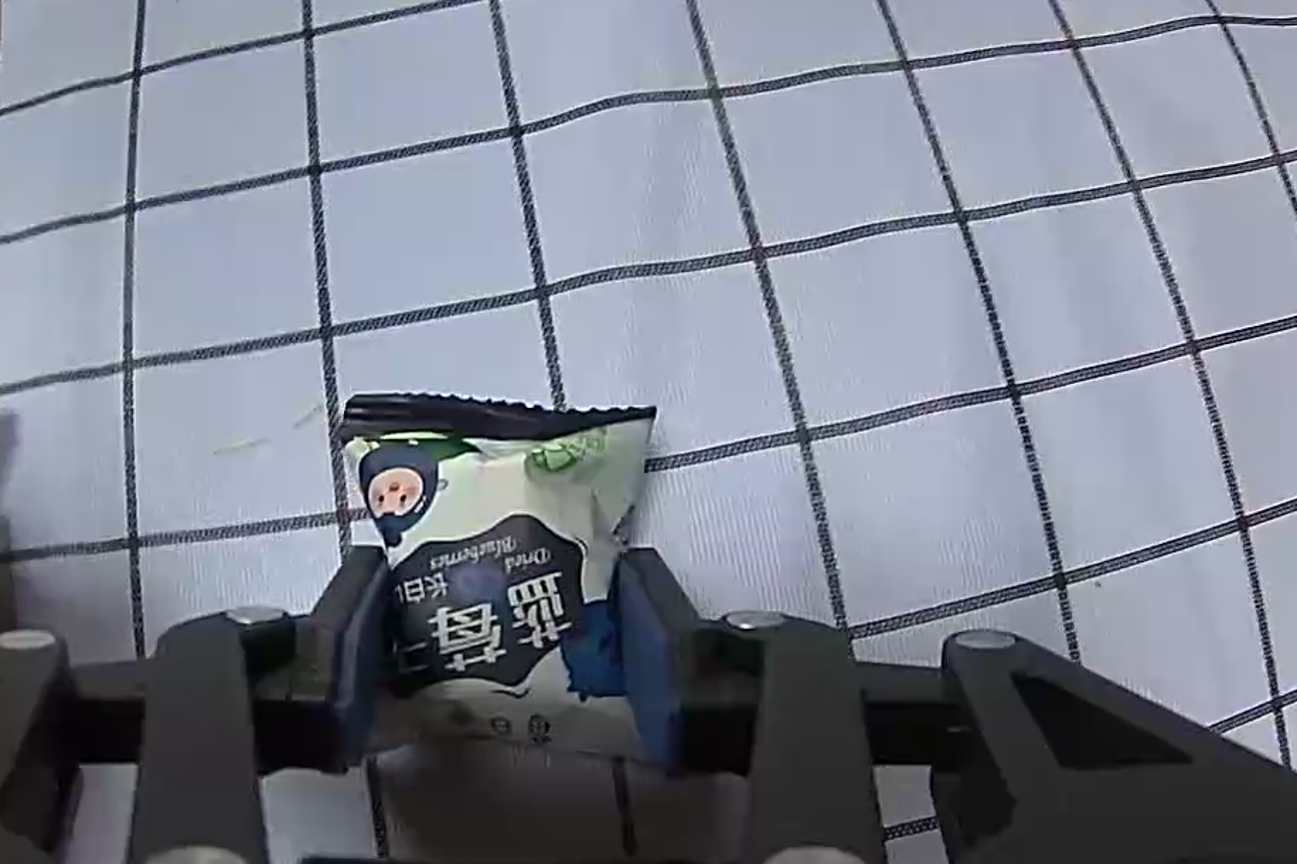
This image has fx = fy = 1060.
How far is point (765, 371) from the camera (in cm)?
18.3
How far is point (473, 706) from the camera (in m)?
0.13
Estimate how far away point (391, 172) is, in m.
0.21
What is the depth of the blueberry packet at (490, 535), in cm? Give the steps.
True size ≈ 4.6 cm
Edges: (482, 736), (497, 401)
Size in the image = √((497 - 482)² + (736 - 401)²) = 335 px
Depth = focal length · true size / size in the image = 1060 · 4.6 / 335 = 14.6 cm
